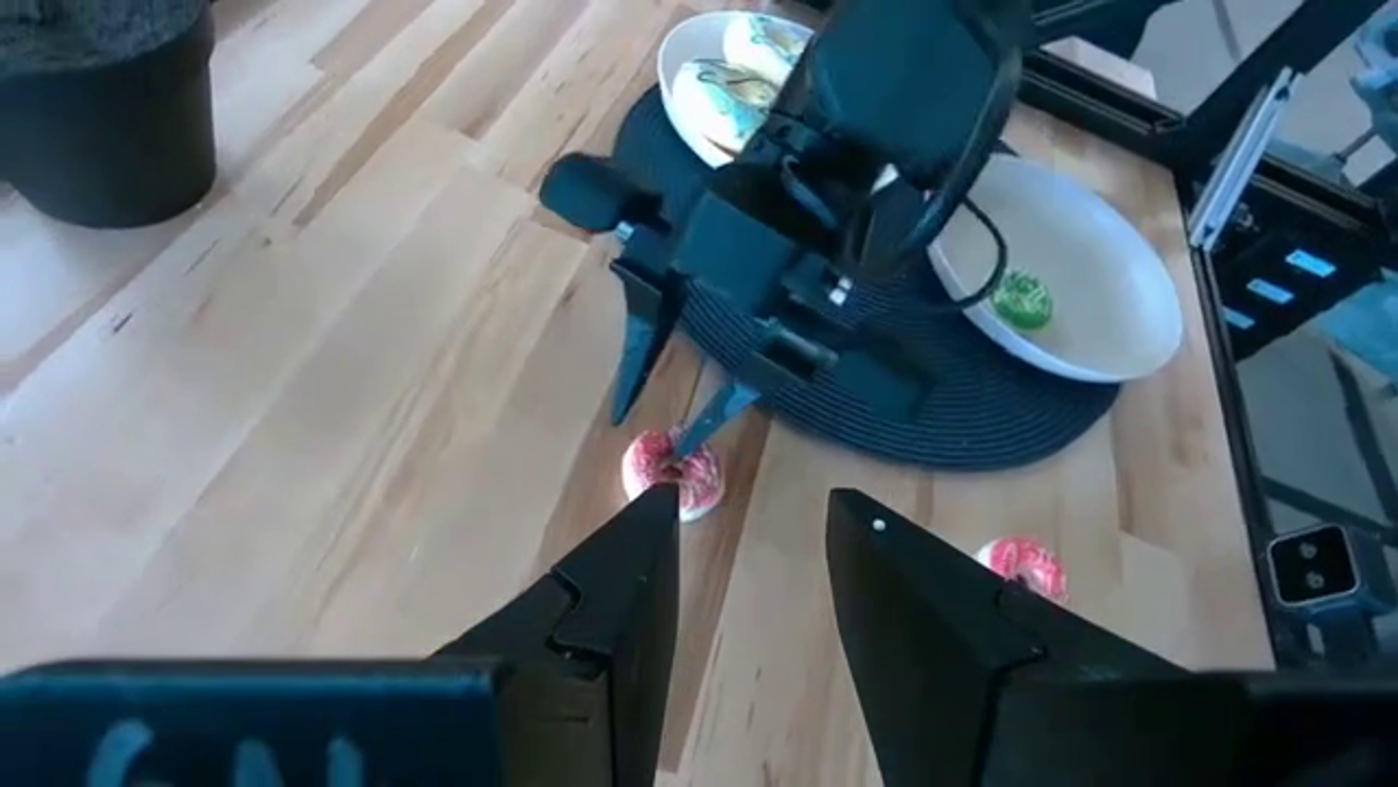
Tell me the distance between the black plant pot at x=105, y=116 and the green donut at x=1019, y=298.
49.3 cm
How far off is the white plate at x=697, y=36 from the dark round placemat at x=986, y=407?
34.2 cm
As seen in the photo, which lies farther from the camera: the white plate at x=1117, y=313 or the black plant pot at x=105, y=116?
The white plate
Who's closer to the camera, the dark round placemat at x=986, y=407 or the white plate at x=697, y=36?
The dark round placemat
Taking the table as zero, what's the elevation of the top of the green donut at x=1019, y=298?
2.3 cm
